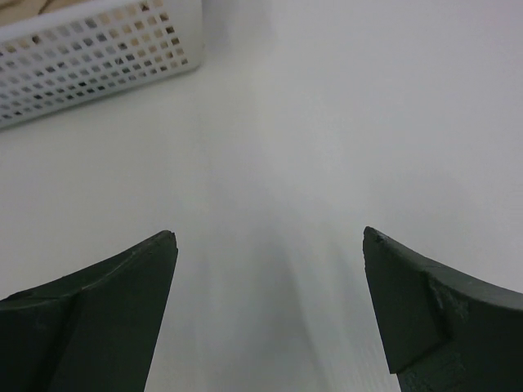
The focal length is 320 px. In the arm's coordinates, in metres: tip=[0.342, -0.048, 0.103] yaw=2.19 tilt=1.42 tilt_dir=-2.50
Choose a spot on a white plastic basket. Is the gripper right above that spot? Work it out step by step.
White plastic basket: pixel (78, 53)
Where the gripper would land: (283, 285)
Gap right in the image: about -0.157 m
Gap up in the image: about 0.172 m
Image right, in the arm's axes = (cos(yaw), sin(yaw)) = (cos(2.19), sin(2.19)) = (-0.580, 0.814)
Image up, in the arm's axes = (-sin(yaw), cos(yaw)) = (-0.814, -0.580)
Move = gap right * image right + gap up * image up = -0.157 * (-0.580, 0.814) + 0.172 * (-0.814, -0.580) = (-0.049, -0.228) m
Target = tip + move = (0.342, -0.048) + (-0.049, -0.228) = (0.293, -0.276) m
Distance to move = sqrt((-0.049)^2 + (-0.228)^2) = 0.233 m
Lined up (within 0.02 m)? 0.233 >= 0.02, so no
